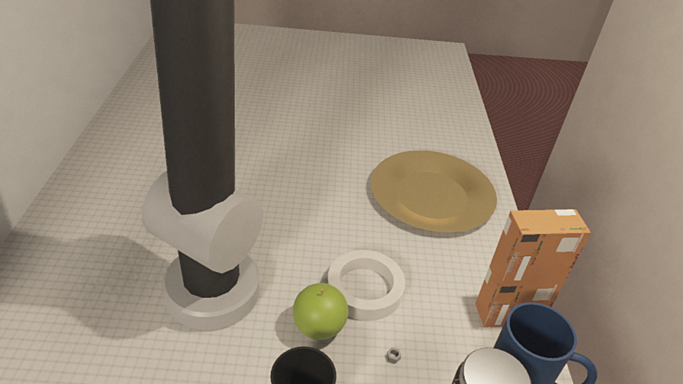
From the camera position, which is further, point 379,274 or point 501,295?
point 379,274

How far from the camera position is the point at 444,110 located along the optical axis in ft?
3.769

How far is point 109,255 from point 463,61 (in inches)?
37.27

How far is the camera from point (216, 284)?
67.4cm

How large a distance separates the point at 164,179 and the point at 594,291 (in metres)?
1.113

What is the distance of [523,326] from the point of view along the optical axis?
2.136 feet

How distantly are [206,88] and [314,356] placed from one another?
31.1cm

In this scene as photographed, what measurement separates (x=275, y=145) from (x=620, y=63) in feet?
2.850

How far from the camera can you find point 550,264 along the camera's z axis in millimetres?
653

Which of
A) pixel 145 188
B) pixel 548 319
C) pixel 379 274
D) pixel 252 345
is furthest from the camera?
pixel 145 188

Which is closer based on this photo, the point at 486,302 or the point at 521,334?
the point at 521,334

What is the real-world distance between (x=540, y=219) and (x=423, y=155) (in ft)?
1.249

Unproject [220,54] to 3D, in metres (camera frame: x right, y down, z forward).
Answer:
(-0.112, -0.127, 0.496)

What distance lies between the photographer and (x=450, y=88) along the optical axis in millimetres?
1227

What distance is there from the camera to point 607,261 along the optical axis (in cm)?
127.1

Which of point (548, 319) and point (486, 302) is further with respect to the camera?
point (486, 302)

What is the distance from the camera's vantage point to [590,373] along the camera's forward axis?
1.945 feet

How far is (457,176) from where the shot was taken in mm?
964

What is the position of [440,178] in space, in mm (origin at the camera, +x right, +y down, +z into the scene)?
(177, -24, 962)

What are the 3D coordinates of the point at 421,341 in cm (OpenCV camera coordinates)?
(10.5, 19.6, 70.2)

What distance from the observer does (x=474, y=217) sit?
87.5 centimetres

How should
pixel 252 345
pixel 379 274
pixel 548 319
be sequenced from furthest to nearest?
pixel 379 274
pixel 252 345
pixel 548 319

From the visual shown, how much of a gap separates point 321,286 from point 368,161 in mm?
367
